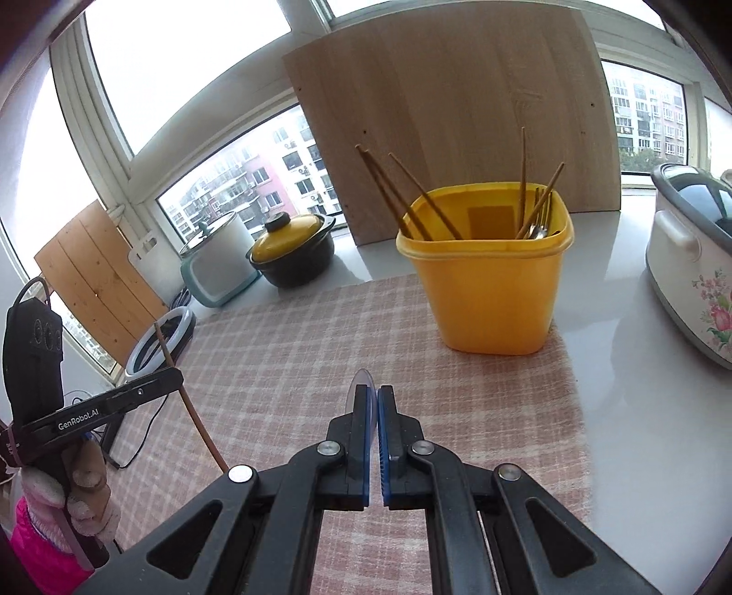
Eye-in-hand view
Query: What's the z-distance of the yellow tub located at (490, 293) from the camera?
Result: 20.4cm.
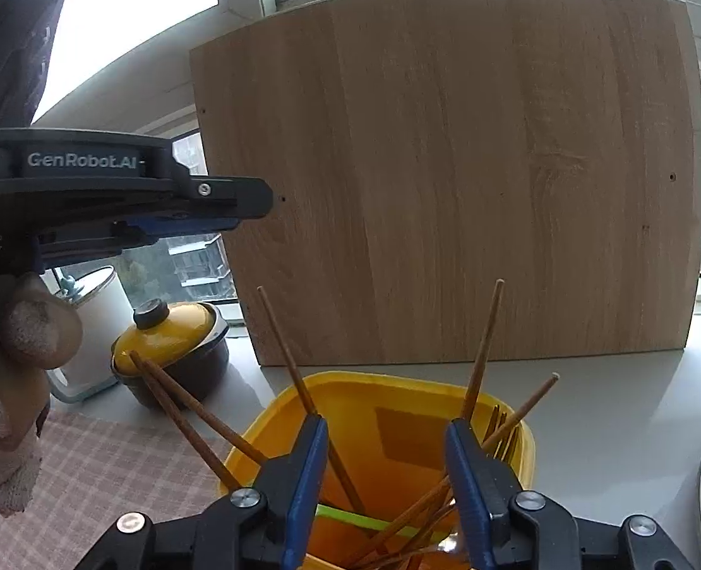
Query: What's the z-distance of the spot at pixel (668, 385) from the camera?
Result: 30.4cm.
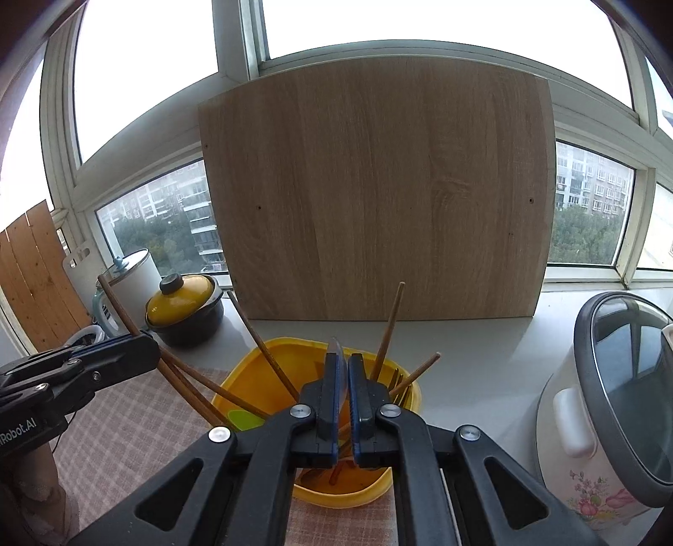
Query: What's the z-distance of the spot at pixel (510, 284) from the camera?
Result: 35.5cm.
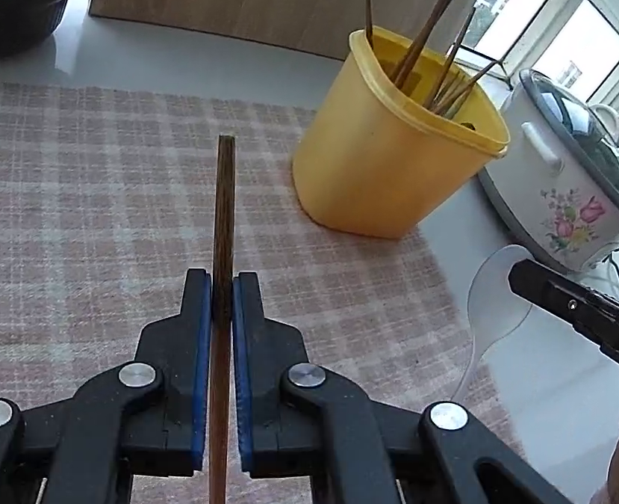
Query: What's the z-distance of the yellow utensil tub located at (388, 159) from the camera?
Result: 32.3cm.
